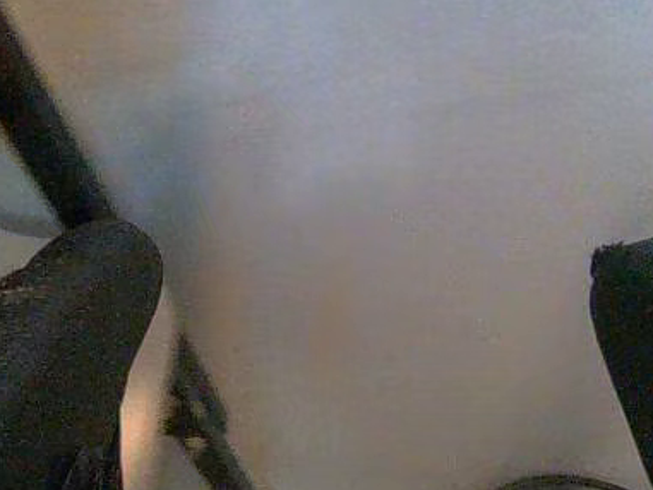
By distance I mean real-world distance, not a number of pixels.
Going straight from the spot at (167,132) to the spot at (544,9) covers 7.8 inches.
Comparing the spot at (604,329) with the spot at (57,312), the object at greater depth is the spot at (604,329).
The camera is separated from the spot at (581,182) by 16.1 inches.
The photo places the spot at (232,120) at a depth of 14.5 inches.
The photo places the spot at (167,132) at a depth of 14.5 inches.
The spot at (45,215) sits 14.5 inches from the camera.
